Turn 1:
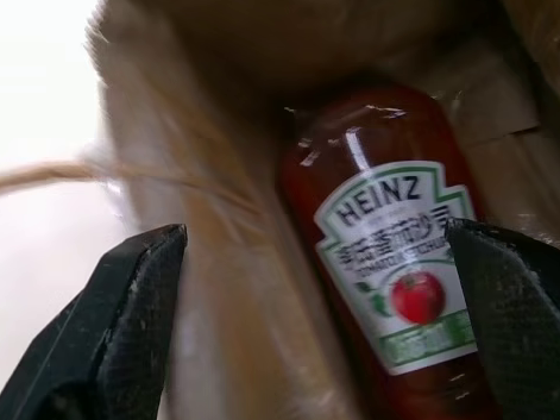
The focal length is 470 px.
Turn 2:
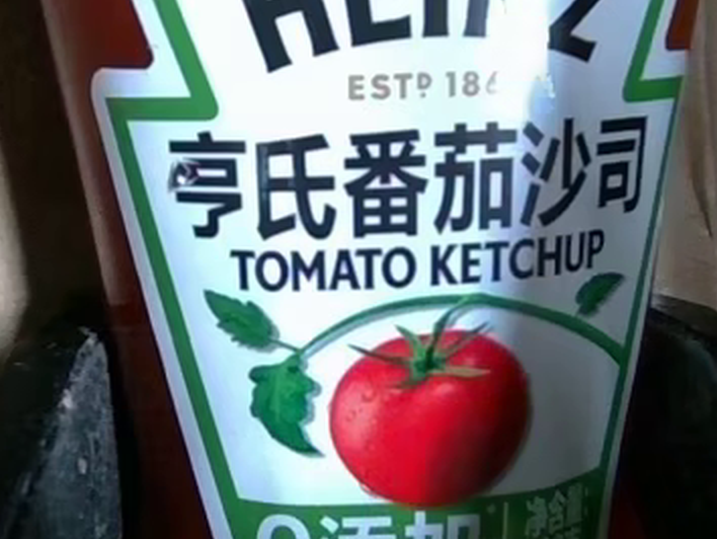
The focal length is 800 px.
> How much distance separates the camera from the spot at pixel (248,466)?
approx. 7.3 centimeters
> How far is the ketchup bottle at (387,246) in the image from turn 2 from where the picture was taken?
approx. 7.0 centimeters
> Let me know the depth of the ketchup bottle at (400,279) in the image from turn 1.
approx. 11.9 centimeters
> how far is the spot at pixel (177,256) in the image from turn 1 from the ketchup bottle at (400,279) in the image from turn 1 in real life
approx. 5.9 centimeters
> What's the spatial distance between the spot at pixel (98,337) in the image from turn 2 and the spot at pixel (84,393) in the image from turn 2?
approx. 0.7 centimeters
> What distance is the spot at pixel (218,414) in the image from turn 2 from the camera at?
approx. 7.1 centimeters
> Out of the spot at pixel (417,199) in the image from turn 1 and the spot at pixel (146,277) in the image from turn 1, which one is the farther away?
the spot at pixel (417,199) in the image from turn 1
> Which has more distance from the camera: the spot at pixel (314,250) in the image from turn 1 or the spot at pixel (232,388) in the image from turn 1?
the spot at pixel (314,250) in the image from turn 1
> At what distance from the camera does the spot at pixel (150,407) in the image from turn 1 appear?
approx. 7.6 centimeters
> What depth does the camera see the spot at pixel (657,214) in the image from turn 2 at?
approx. 7.7 centimeters
